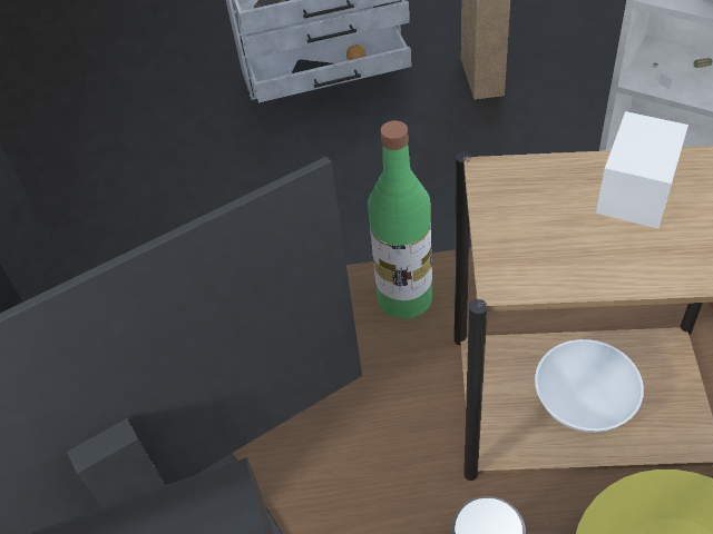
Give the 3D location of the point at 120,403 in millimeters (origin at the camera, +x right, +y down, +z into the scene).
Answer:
(-201, 117, 735)

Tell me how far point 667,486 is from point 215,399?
0.516 metres

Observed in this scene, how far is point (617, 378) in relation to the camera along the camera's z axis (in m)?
1.030

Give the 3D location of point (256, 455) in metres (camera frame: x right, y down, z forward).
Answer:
(-0.120, 0.228, 1.029)

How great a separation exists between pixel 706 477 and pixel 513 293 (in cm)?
38.3

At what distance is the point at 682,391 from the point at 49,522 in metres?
0.725

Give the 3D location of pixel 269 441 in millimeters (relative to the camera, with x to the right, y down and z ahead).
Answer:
(-106, 213, 1040)

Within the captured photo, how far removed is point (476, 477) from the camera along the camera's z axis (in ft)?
3.221

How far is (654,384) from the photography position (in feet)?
3.389

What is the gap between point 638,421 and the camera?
1.003m

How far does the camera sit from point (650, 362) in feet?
3.458

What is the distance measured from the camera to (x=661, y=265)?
2.462ft

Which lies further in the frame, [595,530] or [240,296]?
[595,530]

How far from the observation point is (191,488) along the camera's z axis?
37.9 cm

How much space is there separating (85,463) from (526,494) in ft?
1.627

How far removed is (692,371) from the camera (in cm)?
104.0

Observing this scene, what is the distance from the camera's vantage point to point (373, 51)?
2.840m

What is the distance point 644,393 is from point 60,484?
2.201 feet

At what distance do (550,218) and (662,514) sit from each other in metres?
0.382
